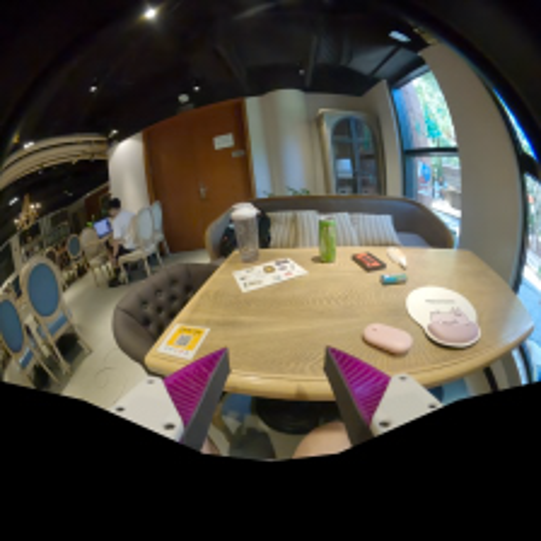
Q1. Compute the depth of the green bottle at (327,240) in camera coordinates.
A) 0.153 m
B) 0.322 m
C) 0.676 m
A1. C)

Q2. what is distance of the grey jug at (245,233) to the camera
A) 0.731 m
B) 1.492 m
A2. A)

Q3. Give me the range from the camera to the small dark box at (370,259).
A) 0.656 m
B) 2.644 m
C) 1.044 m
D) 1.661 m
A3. A)

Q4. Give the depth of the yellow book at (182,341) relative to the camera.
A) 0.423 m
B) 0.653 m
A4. A)

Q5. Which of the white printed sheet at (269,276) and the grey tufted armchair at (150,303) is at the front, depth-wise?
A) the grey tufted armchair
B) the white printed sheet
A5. B)

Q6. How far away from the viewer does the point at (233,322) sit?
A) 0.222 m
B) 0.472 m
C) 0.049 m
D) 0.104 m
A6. B)

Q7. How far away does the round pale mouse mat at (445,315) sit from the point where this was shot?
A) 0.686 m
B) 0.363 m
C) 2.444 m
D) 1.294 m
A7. B)

